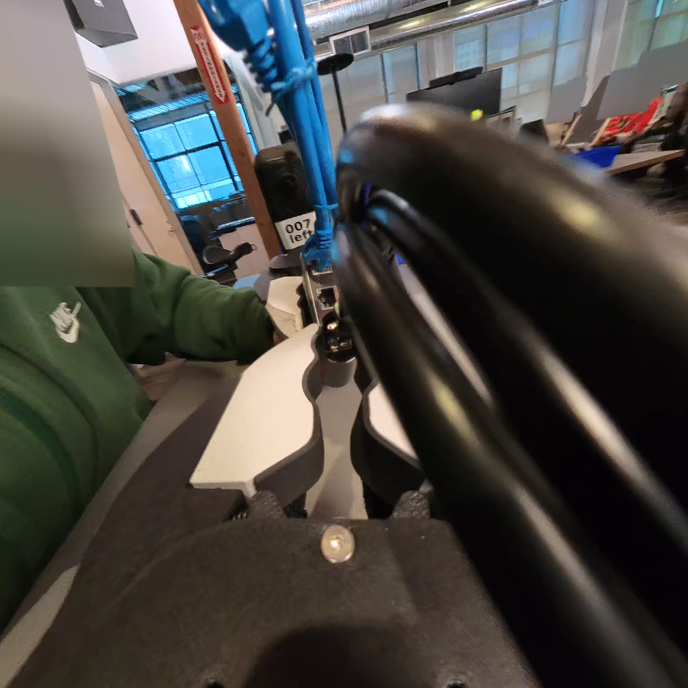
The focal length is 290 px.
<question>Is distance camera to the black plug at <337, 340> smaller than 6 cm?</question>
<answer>no</answer>
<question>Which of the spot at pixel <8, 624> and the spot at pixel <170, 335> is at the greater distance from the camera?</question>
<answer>spot at pixel <170, 335></answer>
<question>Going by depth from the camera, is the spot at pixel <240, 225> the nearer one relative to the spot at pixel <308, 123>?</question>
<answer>no</answer>
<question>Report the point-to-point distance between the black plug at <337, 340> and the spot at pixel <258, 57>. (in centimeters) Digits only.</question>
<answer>10.2</answer>
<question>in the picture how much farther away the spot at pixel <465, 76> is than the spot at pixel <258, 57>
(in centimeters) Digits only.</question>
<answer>441.6</answer>
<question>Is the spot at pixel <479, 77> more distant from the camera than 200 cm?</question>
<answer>yes</answer>
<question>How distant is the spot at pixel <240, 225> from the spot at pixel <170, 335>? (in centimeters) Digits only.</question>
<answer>373.3</answer>
